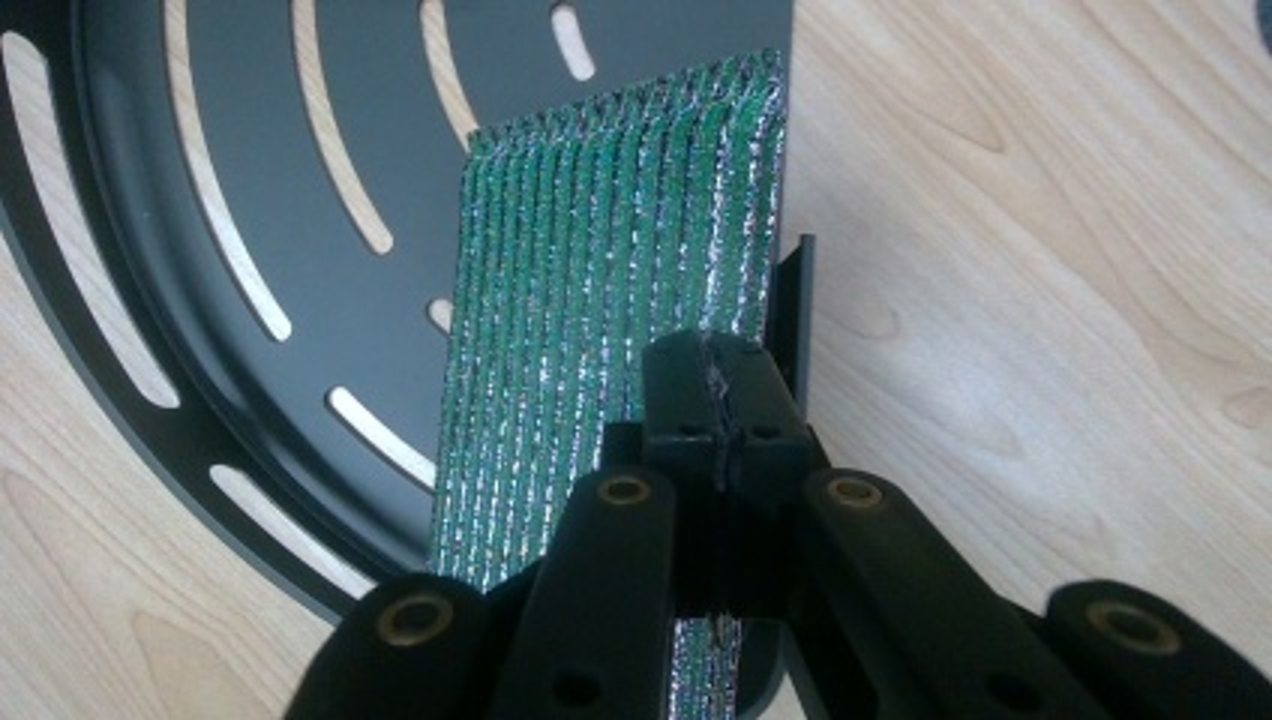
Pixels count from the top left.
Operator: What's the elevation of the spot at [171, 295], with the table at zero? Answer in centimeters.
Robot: 0.0 cm
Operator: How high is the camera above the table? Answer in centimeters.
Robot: 19.5 cm
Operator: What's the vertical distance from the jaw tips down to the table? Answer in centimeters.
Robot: 8.3 cm
